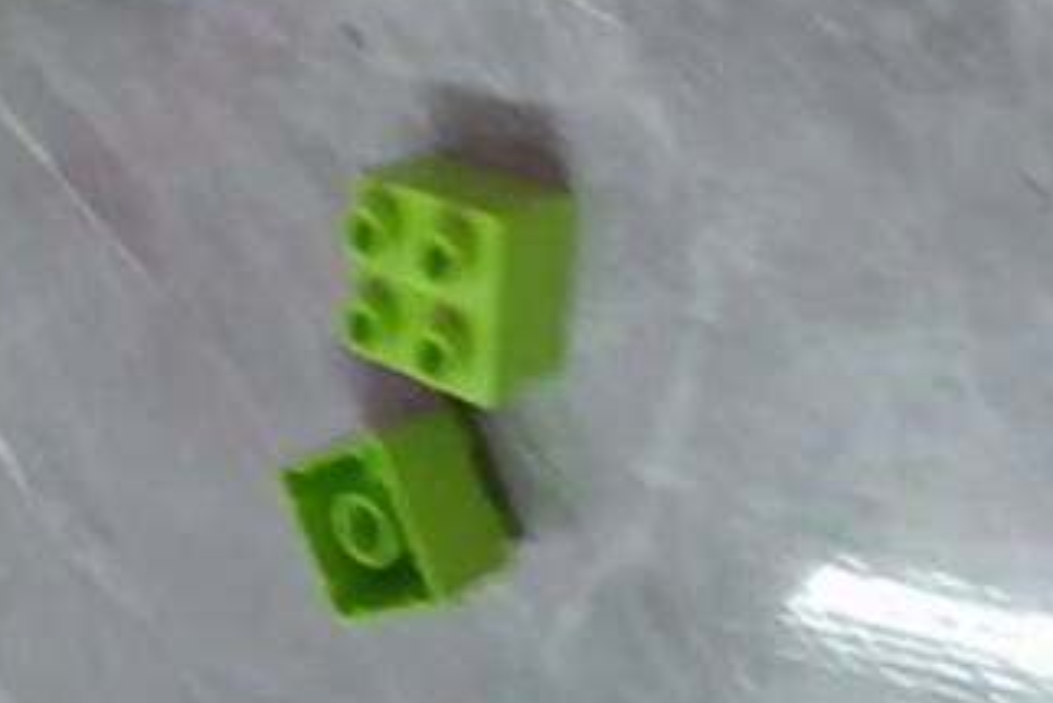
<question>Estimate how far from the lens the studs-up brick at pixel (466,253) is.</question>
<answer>I'd estimate 21cm.</answer>
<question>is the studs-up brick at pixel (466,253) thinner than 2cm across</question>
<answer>no</answer>
